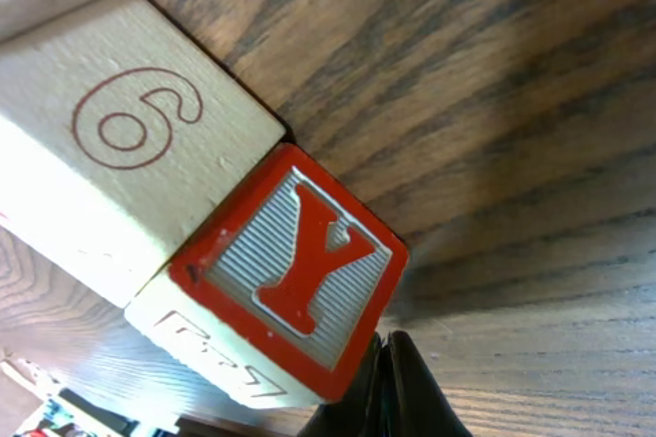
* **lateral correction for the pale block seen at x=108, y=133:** left
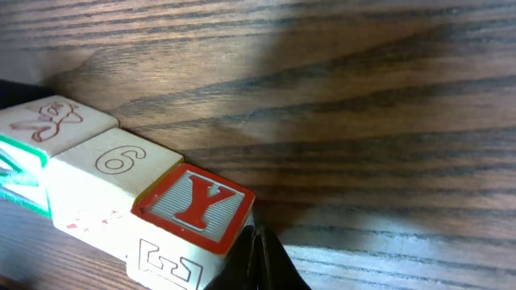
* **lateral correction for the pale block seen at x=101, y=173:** left
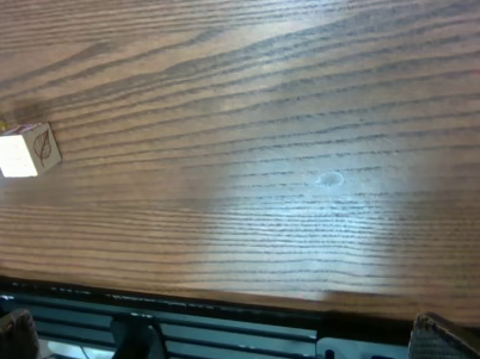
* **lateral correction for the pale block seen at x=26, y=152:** left
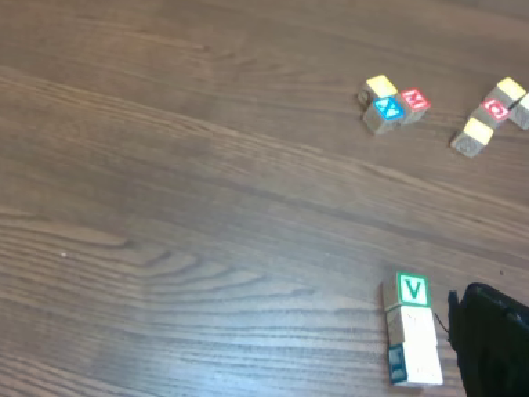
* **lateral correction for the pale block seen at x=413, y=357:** right
